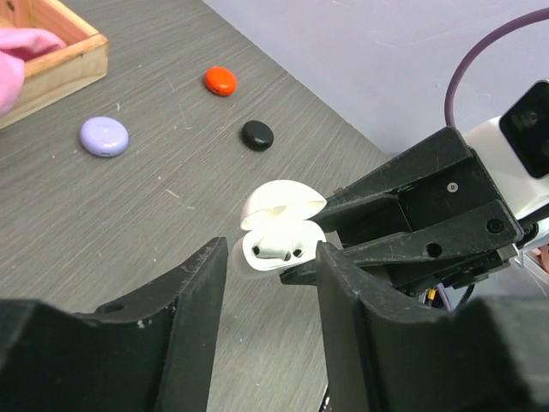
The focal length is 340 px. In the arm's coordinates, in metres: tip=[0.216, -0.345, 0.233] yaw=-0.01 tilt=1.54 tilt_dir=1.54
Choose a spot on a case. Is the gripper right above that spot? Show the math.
Case: pixel (283, 219)
Where the gripper would land: (267, 248)
Offset right in the picture ~ 0.005 m
Offset up in the picture ~ 0.015 m
Picture right, in the arm's axes = (cos(yaw), sin(yaw)) = (cos(-0.01), sin(-0.01)) = (1.000, -0.010)
Picture up, in the arm's axes = (-sin(yaw), cos(yaw)) = (0.010, 1.000)
Move = offset right * picture right + offset up * picture up = 0.005 * (1.000, -0.010) + 0.015 * (0.010, 1.000) = (0.005, 0.015) m
New position = tip + move = (0.216, -0.345) + (0.005, 0.015) = (0.221, -0.330) m
Distance to move = sqrt(0.005**2 + 0.015**2) = 0.016 m
Lined up (within 0.02 m)? 0.016 < 0.02, so yes
